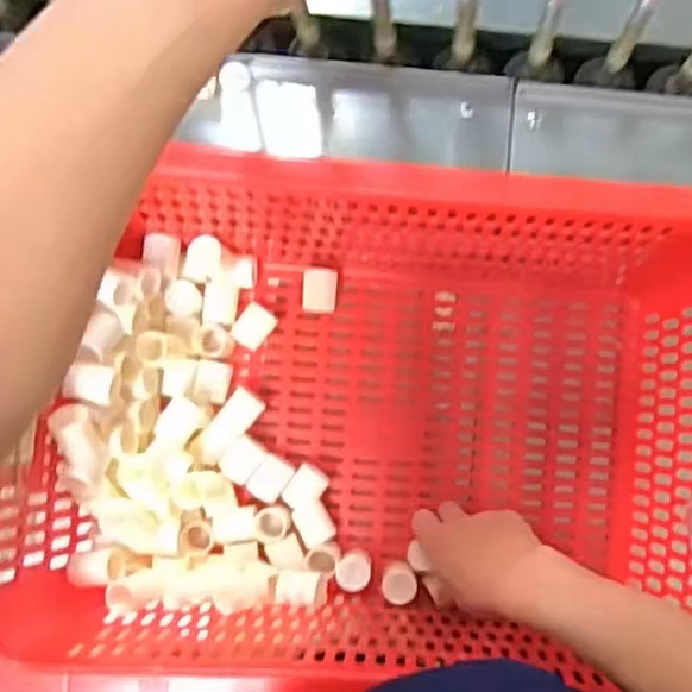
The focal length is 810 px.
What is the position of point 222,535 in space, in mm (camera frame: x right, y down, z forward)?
(-99, 159, 684)

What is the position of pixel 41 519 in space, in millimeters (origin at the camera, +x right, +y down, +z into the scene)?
(-216, 126, 612)

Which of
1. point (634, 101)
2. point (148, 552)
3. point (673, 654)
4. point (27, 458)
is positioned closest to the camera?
point (673, 654)

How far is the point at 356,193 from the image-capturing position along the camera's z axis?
1.835ft

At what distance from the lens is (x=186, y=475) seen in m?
0.660

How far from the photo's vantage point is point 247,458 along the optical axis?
27.23 inches

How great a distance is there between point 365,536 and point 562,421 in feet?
0.658

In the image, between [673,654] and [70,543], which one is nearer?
[673,654]

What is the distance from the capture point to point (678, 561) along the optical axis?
586 millimetres

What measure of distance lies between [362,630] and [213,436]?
20.2cm

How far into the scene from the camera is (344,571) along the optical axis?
66.2 cm

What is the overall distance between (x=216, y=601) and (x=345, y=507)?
0.423 feet

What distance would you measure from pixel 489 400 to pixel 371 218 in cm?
20.9

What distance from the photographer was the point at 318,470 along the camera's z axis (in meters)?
0.691

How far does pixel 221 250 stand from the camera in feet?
2.256

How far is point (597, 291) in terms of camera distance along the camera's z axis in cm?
68.5

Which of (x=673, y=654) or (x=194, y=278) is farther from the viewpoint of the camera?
(x=194, y=278)

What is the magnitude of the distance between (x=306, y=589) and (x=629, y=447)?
0.971 feet

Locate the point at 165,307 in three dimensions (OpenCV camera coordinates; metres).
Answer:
(-0.144, -0.030, 0.697)

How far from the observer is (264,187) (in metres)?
0.558

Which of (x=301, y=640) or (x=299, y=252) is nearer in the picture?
(x=301, y=640)

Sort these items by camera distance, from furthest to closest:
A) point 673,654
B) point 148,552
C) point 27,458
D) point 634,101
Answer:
point 148,552
point 27,458
point 634,101
point 673,654

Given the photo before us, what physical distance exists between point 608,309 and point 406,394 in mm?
192
